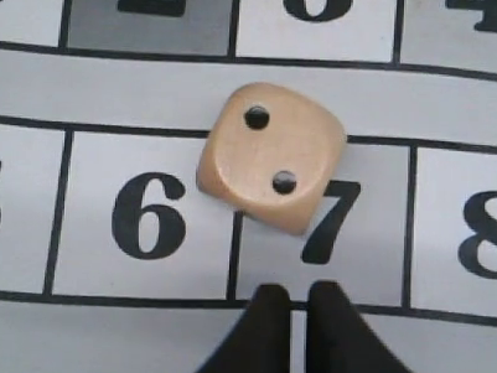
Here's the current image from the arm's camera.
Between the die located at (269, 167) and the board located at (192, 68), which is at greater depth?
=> The board, by depth.
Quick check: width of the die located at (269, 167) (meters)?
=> Just about 0.029m.
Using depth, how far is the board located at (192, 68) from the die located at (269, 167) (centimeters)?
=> Around 4.8cm.
